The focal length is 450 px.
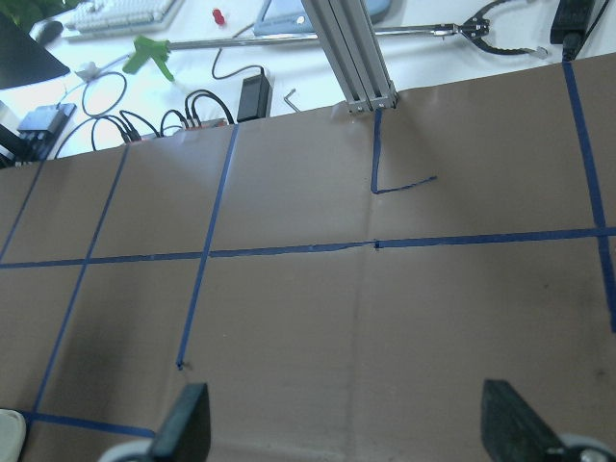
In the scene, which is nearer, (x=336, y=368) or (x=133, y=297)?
(x=336, y=368)

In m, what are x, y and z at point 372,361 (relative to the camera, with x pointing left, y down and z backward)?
(-0.067, 0.141, -0.484)

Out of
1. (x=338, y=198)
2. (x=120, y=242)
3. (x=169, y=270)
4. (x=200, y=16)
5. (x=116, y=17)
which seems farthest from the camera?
(x=116, y=17)

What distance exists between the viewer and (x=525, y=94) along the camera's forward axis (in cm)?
55.6

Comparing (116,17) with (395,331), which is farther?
(116,17)

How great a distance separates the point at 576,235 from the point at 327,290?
10.79 inches

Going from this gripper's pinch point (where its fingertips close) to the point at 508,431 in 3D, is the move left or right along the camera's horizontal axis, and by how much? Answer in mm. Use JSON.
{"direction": "right", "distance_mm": 44}

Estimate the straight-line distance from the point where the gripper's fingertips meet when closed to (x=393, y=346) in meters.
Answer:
0.338

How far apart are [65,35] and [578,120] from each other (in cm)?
142.2

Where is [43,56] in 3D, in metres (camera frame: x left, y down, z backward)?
(0.530, -0.348, -0.886)

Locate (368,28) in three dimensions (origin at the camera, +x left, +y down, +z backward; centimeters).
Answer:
(-6.8, -23.6, -52.1)

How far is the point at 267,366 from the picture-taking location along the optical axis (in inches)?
20.83

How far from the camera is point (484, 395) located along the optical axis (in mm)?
142

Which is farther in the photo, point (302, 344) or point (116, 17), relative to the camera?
point (116, 17)

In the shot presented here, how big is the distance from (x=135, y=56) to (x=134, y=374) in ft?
2.249

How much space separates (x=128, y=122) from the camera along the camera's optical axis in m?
0.920

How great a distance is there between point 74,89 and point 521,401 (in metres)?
1.322

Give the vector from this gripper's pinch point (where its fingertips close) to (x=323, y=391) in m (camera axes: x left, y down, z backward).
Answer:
(-0.003, 0.118, -0.329)

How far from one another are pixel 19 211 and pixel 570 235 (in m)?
0.952

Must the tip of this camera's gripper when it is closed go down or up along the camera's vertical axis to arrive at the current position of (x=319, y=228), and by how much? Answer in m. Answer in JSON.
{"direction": "up", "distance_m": 0.061}

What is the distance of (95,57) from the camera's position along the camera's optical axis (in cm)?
121.6

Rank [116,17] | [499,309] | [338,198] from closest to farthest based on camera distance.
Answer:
[499,309] → [338,198] → [116,17]

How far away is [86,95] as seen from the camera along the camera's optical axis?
44.93 inches

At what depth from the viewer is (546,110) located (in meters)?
0.535

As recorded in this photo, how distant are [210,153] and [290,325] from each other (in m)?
0.344

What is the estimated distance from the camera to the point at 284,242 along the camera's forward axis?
0.601 metres

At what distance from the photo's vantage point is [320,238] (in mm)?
581
